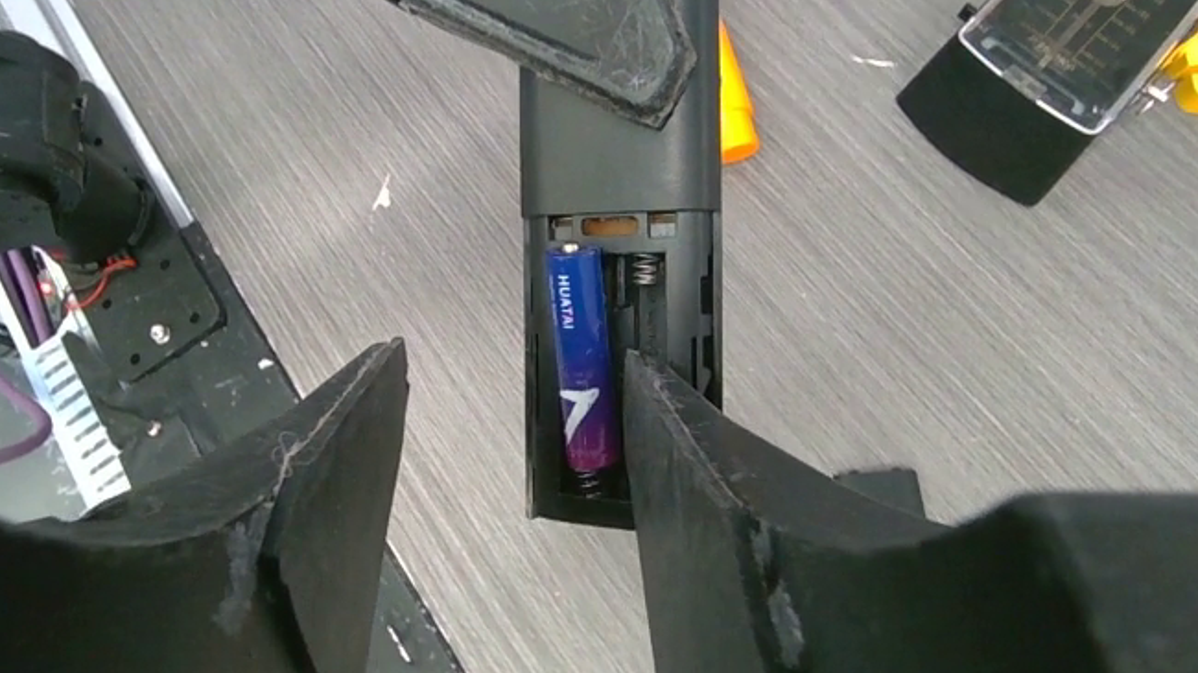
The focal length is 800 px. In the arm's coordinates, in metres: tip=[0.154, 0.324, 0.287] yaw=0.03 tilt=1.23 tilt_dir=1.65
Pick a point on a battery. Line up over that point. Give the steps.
Battery: pixel (581, 367)
Going straight down, the gripper lands at: (517, 376)
Error right in the image ≈ 0.013 m
Error up in the image ≈ 0.000 m
Image right, in the arm's axes = (cos(yaw), sin(yaw)) = (cos(0.03), sin(0.03)) = (1.000, 0.030)
Image up, in the arm's axes = (-sin(yaw), cos(yaw)) = (-0.030, 1.000)
Move = error right × image right + error up × image up = 0.013 × (1.000, 0.030) + 0.000 × (-0.030, 1.000) = (0.013, 0.000) m
New position = tip + move = (0.154, 0.324) + (0.013, 0.000) = (0.167, 0.324) m
Distance to move = √(0.013² + 0.000²) = 0.013 m
Lined up before moving (within 0.02 m)? 0.013 < 0.02, so yes
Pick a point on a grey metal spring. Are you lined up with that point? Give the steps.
Grey metal spring: pixel (644, 275)
Going straight down, the gripper lands at: (517, 376)
Error right in the image ≈ 0.025 m
Error up in the image ≈ 0.016 m
Image right, in the arm's axes = (cos(yaw), sin(yaw)) = (cos(0.03), sin(0.03)) = (1.000, 0.030)
Image up, in the arm's axes = (-sin(yaw), cos(yaw)) = (-0.030, 1.000)
Move = error right × image right + error up × image up = 0.025 × (1.000, 0.030) + 0.016 × (-0.030, 1.000) = (0.025, 0.017) m
New position = tip + move = (0.154, 0.324) + (0.025, 0.017) = (0.179, 0.341) m
Distance to move = √(0.025² + 0.017²) = 0.030 m
Lined up (within 0.02 m)? 0.030 ≥ 0.02, so no
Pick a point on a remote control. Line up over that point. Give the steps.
Remote control: pixel (618, 174)
Going straight down, the gripper lands at: (517, 376)
Error right in the image ≈ 0.021 m
Error up in the image ≈ 0.033 m
Image right, in the arm's axes = (cos(yaw), sin(yaw)) = (cos(0.03), sin(0.03)) = (1.000, 0.030)
Image up, in the arm's axes = (-sin(yaw), cos(yaw)) = (-0.030, 1.000)
Move = error right × image right + error up × image up = 0.021 × (1.000, 0.030) + 0.033 × (-0.030, 1.000) = (0.020, 0.034) m
New position = tip + move = (0.154, 0.324) + (0.020, 0.034) = (0.174, 0.358) m
Distance to move = √(0.020² + 0.034²) = 0.039 m
Lined up before moving (within 0.02 m)? 0.039 ≥ 0.02, so no
